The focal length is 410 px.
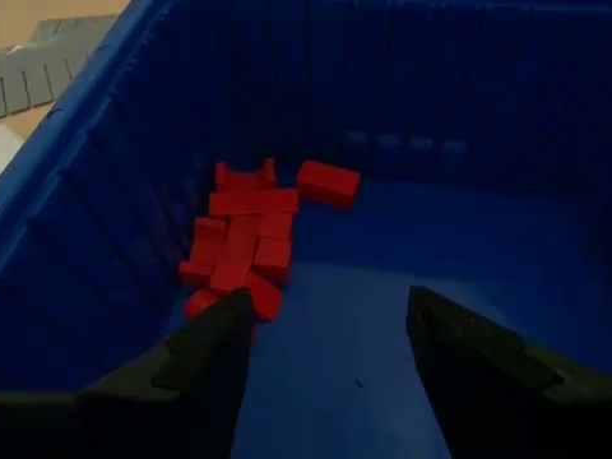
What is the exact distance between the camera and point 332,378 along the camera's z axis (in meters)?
0.299

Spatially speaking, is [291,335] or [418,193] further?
[418,193]

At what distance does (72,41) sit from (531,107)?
2.283ft

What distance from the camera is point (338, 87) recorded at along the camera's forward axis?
0.325 metres

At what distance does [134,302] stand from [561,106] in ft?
1.096

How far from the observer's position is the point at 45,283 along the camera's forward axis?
0.192 meters

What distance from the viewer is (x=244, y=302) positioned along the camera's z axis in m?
0.095

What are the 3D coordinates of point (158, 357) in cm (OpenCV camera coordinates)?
(-2.4, 2.1, 6.7)

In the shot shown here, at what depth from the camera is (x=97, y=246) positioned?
0.227 metres

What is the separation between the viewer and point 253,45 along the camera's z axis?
0.311 m

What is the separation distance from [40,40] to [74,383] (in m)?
0.684

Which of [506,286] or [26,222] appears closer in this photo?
[26,222]

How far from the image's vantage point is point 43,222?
0.188 metres

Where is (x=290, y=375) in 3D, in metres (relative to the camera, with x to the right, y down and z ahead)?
(-0.012, 0.107, 0.300)

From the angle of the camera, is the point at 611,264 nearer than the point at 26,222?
No

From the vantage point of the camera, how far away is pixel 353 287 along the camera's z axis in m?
0.340

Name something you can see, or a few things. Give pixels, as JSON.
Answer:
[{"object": "red blocks", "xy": [247, 236]}]

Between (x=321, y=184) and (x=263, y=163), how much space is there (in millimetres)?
67
